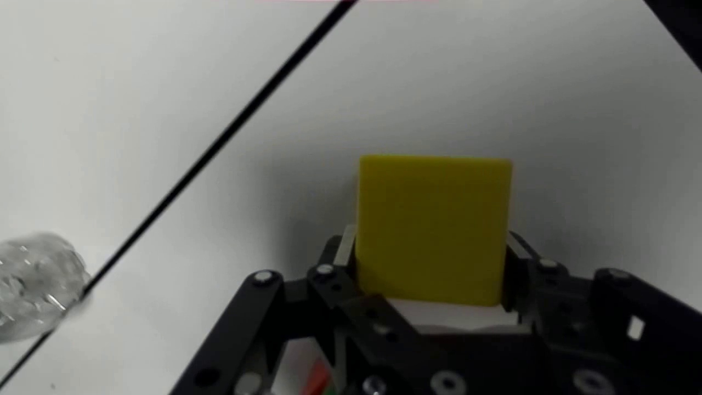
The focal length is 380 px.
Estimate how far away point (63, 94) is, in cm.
26.8
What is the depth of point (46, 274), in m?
0.278
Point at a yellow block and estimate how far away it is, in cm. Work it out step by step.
Location: (432, 199)
Opposite edges: (357, 222), (505, 233)
Apparent size = sqrt((505 - 357)^2 + (233 - 222)^2) = 148 px
True size: about 5.3 cm
Distance from the camera = focal length * true size / apparent size = 380 * 5.3 / 148 = 13.6 cm
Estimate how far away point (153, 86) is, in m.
0.251
